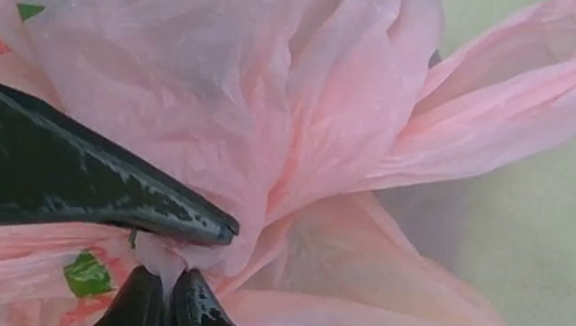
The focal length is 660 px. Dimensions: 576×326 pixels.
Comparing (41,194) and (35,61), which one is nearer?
(41,194)

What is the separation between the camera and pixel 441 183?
1.078ft

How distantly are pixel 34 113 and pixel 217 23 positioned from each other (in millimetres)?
76

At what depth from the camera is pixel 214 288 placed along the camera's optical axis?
0.154m

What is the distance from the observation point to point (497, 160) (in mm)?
181

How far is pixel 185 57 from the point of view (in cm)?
14.5

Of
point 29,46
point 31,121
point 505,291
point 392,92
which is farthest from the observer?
point 505,291

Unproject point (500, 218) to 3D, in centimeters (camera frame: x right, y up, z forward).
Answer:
(9.5, -2.5, 32.1)

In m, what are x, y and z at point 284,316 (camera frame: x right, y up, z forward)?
(-0.002, -0.039, 0.171)

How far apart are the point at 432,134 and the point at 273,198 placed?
0.148ft

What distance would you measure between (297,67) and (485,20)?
0.211m

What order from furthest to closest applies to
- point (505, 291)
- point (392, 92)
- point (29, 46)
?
point (505, 291) → point (392, 92) → point (29, 46)

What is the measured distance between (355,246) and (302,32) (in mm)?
69

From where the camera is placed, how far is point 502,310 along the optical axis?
0.310 metres

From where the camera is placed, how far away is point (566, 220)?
0.317m

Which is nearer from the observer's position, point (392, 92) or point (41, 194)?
point (41, 194)

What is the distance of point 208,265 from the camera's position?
0.480ft

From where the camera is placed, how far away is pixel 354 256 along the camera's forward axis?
20.3 cm

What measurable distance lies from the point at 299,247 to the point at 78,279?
0.223 feet

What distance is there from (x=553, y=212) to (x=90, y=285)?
0.235 meters

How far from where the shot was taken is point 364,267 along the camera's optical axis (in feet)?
0.668

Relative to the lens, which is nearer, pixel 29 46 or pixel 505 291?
pixel 29 46

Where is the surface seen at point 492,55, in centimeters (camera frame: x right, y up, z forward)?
(5.8, 3.1, 20.4)
